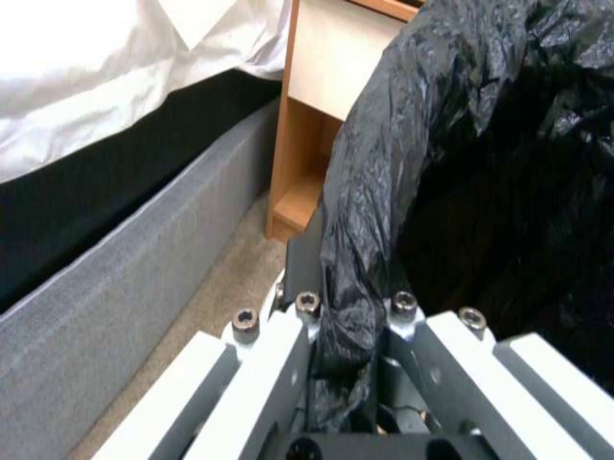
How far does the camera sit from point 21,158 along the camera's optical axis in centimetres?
24.2

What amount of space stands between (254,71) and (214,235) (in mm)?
257

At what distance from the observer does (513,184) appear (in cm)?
17.9

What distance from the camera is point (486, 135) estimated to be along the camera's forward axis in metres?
0.153

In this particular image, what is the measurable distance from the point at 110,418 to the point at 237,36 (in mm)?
447

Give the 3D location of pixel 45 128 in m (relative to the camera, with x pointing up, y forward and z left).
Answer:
(0.060, 0.247, 0.207)

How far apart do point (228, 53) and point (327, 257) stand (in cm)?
39.9

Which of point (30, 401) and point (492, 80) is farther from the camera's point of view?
point (30, 401)

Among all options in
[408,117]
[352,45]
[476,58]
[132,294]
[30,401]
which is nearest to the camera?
[408,117]

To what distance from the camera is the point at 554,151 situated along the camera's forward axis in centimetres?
16.3

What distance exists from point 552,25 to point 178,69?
0.369 m

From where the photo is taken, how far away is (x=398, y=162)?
10.6cm

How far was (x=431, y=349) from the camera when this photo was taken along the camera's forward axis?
0.269 ft

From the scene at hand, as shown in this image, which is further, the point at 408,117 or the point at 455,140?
the point at 455,140

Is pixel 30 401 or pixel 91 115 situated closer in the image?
pixel 91 115

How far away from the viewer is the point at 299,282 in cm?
10.4

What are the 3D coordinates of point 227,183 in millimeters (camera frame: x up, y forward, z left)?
(69, 638, 160)

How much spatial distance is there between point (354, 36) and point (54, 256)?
471mm

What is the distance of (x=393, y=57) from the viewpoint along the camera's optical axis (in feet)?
0.414

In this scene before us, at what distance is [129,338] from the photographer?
0.451m

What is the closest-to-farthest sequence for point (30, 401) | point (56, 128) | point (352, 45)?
1. point (56, 128)
2. point (30, 401)
3. point (352, 45)

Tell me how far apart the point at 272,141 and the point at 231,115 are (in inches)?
7.99

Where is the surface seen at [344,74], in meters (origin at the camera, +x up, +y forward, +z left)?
(0.199, 0.538, -0.066)
